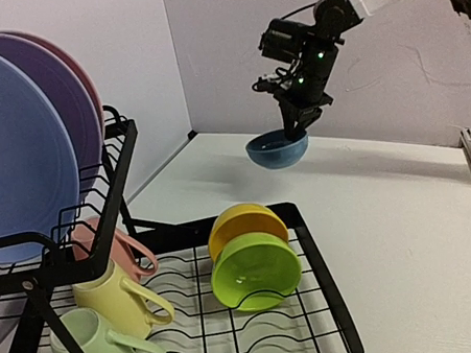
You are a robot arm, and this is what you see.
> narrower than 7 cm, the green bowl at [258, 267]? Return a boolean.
false
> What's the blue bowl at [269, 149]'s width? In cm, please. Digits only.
10.5
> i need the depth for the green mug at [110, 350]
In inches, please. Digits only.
12.7
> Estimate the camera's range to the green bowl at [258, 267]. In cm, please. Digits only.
42.9
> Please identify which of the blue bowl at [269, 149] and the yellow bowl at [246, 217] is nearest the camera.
yellow bowl
